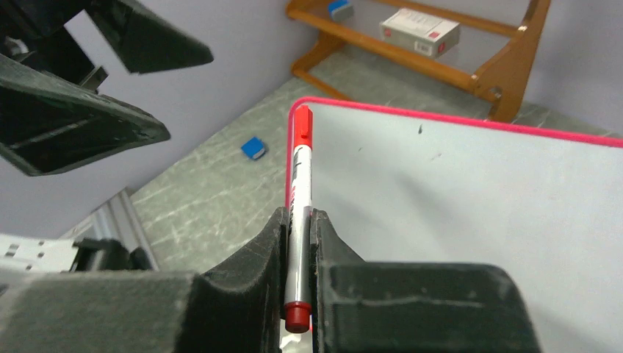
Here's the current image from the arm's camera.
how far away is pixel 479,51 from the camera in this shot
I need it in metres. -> 0.475 m.
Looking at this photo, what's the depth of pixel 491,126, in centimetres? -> 25.3 cm.
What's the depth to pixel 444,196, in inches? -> 11.0 in.
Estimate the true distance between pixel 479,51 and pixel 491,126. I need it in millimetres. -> 285 mm.
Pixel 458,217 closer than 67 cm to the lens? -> Yes.
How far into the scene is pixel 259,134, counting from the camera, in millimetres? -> 738 mm.
